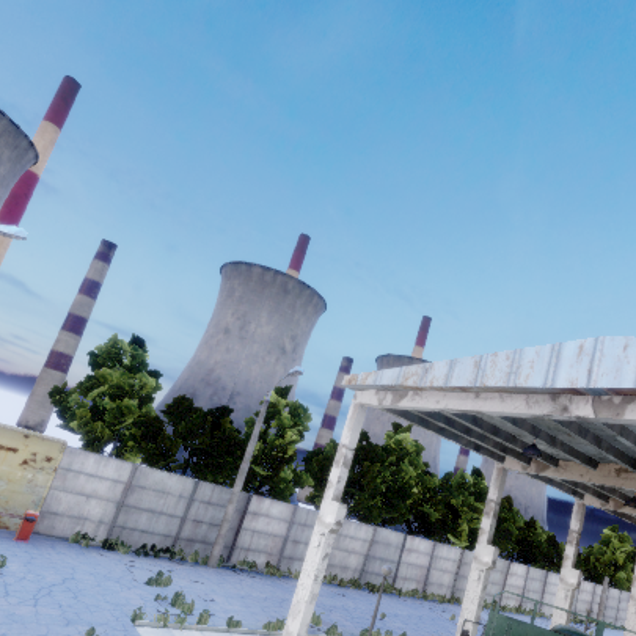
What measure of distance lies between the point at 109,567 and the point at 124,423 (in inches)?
502

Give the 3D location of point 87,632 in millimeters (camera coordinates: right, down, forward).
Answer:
(-5685, 7811, 11819)

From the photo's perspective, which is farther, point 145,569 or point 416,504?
point 416,504

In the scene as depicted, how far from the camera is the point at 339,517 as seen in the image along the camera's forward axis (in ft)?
40.9

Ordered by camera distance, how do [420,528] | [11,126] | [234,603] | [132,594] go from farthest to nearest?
1. [11,126]
2. [420,528]
3. [234,603]
4. [132,594]

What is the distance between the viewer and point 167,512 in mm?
23245

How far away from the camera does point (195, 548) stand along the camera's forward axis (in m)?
23.8

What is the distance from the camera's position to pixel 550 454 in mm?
15117

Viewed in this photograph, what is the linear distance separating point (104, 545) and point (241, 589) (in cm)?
617

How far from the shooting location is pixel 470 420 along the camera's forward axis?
13.1 metres

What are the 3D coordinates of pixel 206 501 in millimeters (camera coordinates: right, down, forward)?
(-5477, 9263, 24264)

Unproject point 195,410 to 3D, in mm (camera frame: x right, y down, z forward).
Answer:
(-6866, 5504, 28631)

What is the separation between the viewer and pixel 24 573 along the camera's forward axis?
15.3 m

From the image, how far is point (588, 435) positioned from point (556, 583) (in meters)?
38.1

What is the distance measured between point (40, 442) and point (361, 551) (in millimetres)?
18654

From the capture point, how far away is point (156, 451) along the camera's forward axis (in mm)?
27153

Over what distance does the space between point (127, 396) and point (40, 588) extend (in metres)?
17.0

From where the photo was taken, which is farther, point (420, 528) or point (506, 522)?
point (506, 522)

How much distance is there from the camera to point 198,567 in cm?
2236

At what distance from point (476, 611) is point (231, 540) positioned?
13.8 m

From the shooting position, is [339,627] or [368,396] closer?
[368,396]

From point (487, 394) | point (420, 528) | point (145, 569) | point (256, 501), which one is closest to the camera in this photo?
point (487, 394)

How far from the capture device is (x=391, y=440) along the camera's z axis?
37.0 m
